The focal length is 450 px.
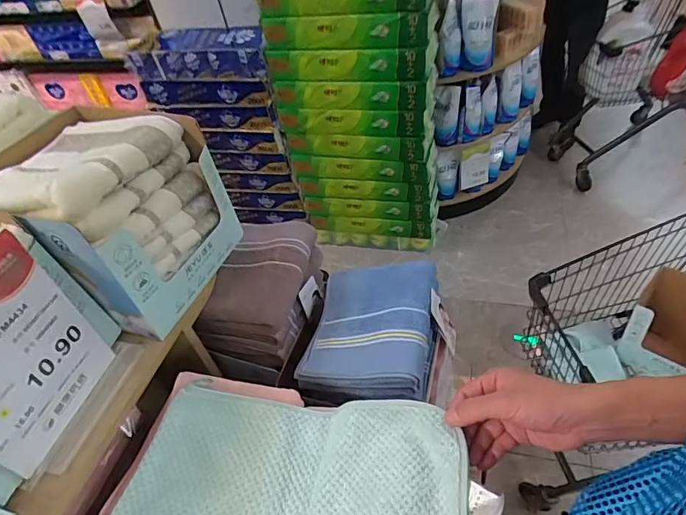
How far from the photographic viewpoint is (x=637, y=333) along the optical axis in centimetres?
101.7

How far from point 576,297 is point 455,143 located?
1.083m

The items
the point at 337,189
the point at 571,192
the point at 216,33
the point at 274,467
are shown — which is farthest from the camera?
the point at 571,192

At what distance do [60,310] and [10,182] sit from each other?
164 mm

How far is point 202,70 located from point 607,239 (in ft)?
6.924

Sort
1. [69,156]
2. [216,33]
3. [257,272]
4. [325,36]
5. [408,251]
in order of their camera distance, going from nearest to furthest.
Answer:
[69,156] < [257,272] < [325,36] < [216,33] < [408,251]

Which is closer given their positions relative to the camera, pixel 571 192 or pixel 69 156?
pixel 69 156

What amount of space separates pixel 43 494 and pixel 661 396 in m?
0.589

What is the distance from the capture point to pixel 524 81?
2.121m

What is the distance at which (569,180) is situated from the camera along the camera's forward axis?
249.1 cm

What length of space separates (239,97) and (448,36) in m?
0.816

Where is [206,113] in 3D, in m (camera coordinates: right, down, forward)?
(-0.537, -0.570, 1.808)

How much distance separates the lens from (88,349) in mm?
502

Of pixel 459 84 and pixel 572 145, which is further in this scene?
pixel 572 145

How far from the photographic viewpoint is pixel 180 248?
56.1 centimetres

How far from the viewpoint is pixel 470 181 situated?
2197 millimetres

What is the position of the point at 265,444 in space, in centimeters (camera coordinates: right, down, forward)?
(-8.3, 20.4, 49.4)

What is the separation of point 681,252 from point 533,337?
44.0 centimetres

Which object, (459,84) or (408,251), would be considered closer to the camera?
(459,84)

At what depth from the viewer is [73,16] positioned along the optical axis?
1843mm

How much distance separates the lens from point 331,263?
221.8cm

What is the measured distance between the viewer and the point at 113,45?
188.0 centimetres

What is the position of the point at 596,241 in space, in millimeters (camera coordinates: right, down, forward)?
(1337, -84, 2278)
